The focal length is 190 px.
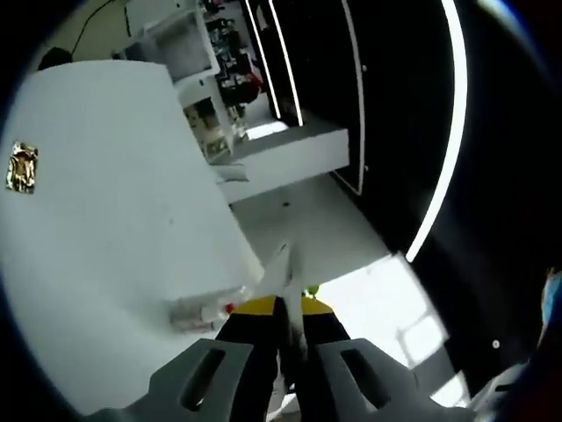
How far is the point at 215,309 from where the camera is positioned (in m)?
0.287

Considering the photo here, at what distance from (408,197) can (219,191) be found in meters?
2.634

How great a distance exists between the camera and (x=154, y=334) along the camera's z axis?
0.211 m

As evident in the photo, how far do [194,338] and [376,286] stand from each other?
260.1 centimetres

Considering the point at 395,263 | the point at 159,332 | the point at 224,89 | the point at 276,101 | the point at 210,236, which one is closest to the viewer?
the point at 159,332

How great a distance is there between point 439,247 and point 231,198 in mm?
3288

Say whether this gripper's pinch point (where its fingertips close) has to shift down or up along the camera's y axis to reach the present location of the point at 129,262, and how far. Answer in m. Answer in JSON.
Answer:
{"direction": "down", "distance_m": 0.040}

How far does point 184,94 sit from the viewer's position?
1523 millimetres

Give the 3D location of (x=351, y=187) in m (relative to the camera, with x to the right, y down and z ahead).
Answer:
(1.362, -0.462, 3.571)

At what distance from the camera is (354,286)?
2355 millimetres

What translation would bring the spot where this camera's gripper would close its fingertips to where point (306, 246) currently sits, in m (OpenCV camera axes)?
(0.365, 0.521, 2.795)

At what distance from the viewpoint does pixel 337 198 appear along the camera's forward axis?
3.560 metres

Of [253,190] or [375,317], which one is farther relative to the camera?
[253,190]

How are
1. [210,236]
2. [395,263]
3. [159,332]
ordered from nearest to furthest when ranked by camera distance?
[159,332], [210,236], [395,263]

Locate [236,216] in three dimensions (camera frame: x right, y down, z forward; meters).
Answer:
(-0.925, 0.118, 3.553)

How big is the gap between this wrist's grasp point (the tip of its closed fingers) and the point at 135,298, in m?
0.278

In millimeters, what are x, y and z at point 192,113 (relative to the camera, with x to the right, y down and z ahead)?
(-1835, -1941, 3052)

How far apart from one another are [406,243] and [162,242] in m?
3.251

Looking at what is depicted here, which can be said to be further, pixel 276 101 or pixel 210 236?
pixel 276 101

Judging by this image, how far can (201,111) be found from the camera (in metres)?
3.173

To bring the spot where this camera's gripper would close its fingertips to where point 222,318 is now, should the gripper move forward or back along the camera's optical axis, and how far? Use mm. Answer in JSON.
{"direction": "forward", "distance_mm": 181}

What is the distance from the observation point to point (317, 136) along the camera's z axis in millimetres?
2672

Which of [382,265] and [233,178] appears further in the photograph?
[382,265]

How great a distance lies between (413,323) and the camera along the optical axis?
172.5 cm

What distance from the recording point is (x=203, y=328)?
28.6 cm

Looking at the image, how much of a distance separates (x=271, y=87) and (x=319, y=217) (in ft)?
14.830

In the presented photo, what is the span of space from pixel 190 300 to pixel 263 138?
3020mm
